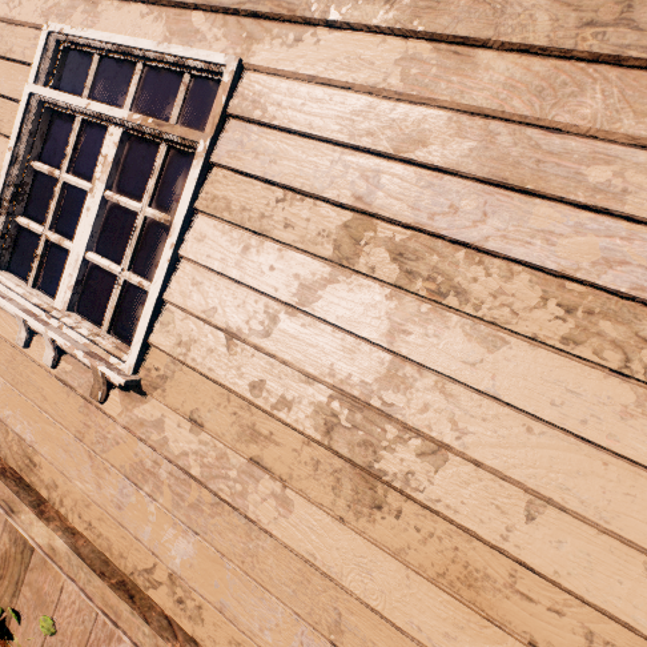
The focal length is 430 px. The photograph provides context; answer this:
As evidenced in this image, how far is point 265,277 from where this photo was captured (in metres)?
1.72

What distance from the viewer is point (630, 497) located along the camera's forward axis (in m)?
1.20

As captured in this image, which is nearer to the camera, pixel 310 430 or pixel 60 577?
pixel 310 430

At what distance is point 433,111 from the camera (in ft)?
4.84

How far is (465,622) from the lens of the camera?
1.38 m

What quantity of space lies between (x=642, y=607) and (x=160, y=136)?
2.49 meters

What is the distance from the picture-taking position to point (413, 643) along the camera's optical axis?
4.74 ft

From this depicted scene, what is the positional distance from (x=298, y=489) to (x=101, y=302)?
13.1ft

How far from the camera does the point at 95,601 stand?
1919mm

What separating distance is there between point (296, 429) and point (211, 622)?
92 centimetres

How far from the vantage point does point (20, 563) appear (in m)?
2.48

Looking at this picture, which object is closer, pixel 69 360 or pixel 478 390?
pixel 478 390

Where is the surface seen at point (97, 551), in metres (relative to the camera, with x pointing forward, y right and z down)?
(2.04, -1.07, 1.08)

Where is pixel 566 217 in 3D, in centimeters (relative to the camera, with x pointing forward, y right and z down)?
(129, 74, -32)

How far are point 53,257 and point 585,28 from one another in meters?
3.79

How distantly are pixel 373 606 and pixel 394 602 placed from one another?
0.08 m

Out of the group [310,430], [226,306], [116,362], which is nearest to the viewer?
[310,430]

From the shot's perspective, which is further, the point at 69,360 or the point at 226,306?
the point at 69,360

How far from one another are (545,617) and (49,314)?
247cm

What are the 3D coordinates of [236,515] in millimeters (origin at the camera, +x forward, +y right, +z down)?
(1757, -356, 787)

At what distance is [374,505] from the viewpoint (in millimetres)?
1509

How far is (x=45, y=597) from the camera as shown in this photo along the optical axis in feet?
7.81

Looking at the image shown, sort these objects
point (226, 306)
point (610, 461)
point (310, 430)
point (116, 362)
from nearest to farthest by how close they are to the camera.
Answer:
point (610, 461) → point (310, 430) → point (226, 306) → point (116, 362)
